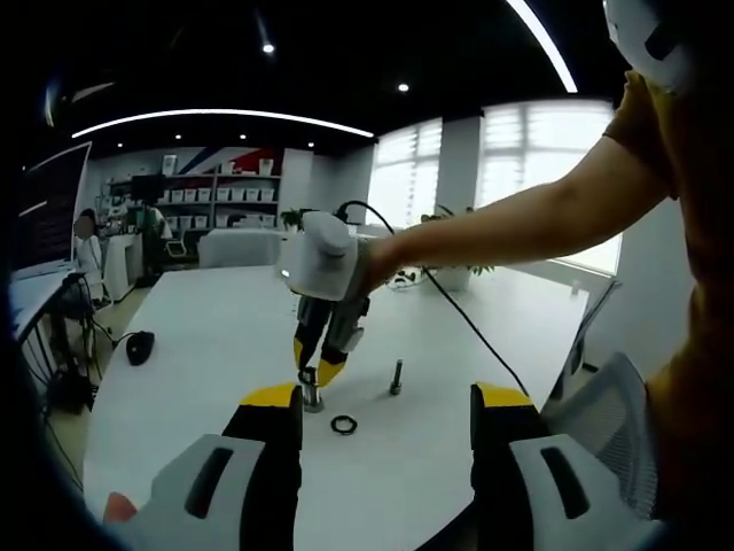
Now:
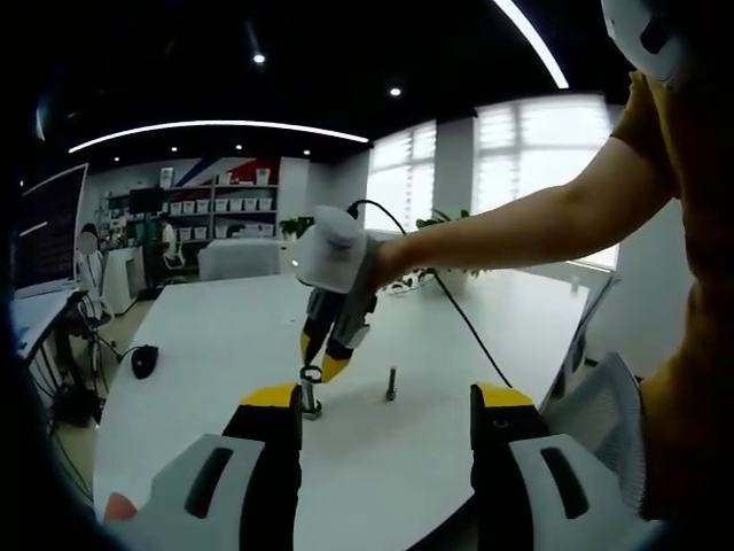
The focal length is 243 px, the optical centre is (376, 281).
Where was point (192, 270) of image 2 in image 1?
[191, 258]
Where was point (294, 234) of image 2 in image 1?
[295, 226]
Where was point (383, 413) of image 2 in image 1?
[385, 410]
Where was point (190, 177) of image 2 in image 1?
[193, 165]
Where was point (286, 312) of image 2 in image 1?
[286, 303]
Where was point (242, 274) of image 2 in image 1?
[242, 264]
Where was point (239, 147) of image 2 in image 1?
[243, 137]
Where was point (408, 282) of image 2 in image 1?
[411, 277]
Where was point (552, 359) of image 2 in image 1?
[552, 360]
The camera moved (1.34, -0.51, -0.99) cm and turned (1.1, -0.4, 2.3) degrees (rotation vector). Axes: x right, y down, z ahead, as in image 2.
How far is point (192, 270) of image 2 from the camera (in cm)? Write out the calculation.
Same point in image 1: (191, 258)
Lens distortion: too large to triangulate
Depth by eye ≈ 308.4 cm
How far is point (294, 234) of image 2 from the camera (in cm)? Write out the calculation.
Same point in image 1: (295, 226)
Lens distortion: small
With the camera's turn undone = (295, 226) rotated by (-1.1, 0.4, -2.3) degrees = (295, 234)
Shift in x = 295 - 294 = 1 px, too small to triangulate
Depth by eye ≈ 317.9 cm
